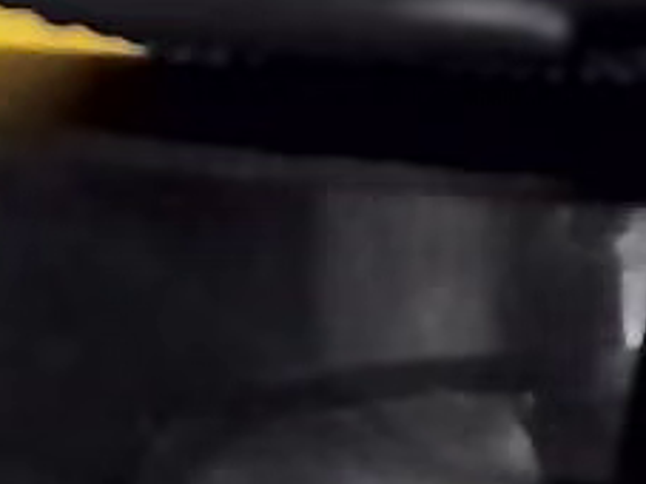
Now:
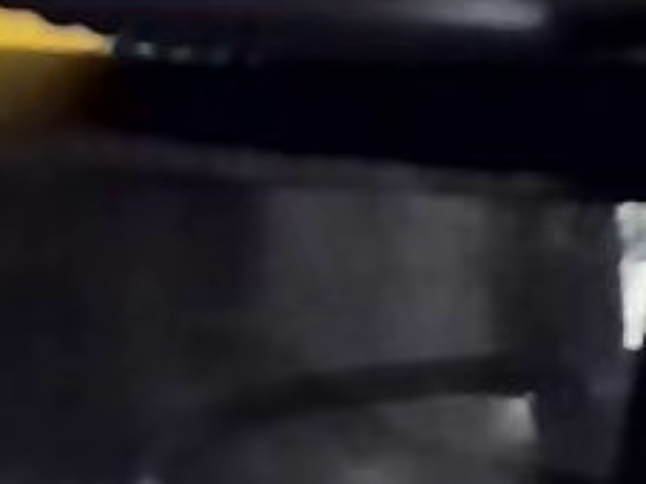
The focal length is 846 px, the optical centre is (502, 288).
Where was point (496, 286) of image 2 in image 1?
moved
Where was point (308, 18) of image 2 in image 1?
on the gripper
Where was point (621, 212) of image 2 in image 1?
moved
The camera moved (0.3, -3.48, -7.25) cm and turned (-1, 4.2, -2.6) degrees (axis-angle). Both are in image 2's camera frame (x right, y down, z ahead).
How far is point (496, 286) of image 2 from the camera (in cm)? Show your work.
Same point in image 1: it moved, so can't triangulate
Depth: about 9.6 cm
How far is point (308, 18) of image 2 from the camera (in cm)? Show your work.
Same point in image 1: it moves with the camera, so can't triangulate
Depth: about 5.6 cm
